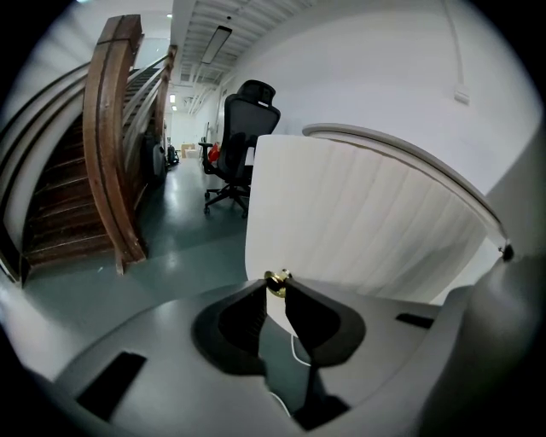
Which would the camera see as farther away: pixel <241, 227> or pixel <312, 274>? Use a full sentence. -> For pixel <241, 227> versus pixel <312, 274>, the deeper object is pixel <241, 227>.
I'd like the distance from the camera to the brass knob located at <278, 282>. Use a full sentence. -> The brass knob located at <278, 282> lies at roughly 102 millimetres from the camera.
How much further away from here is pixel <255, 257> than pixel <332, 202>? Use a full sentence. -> The camera's distance to pixel <255, 257> is greater than its distance to pixel <332, 202> by 38 millimetres.
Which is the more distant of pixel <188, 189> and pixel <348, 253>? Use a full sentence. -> Between pixel <188, 189> and pixel <348, 253>, the more distant from the lens is pixel <188, 189>.
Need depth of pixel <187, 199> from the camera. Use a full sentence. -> The range from the camera to pixel <187, 199> is 1277 millimetres.
